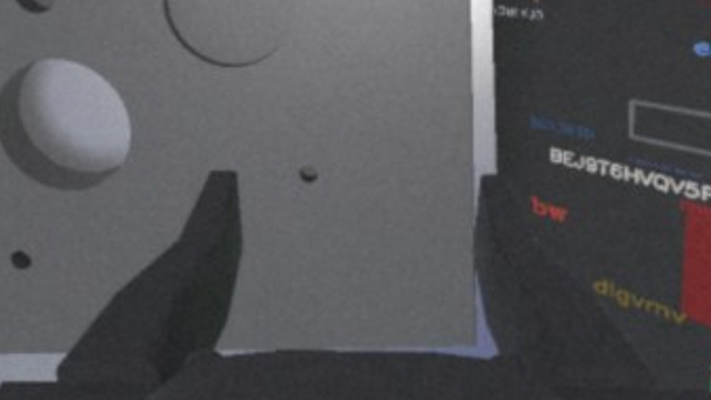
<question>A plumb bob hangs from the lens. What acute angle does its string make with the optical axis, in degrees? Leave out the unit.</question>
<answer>23</answer>
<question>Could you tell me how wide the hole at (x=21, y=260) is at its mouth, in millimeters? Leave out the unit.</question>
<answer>5</answer>
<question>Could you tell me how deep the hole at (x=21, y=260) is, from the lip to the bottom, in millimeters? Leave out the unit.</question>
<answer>6</answer>
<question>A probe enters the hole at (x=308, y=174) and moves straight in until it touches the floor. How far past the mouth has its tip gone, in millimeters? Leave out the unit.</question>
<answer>4</answer>
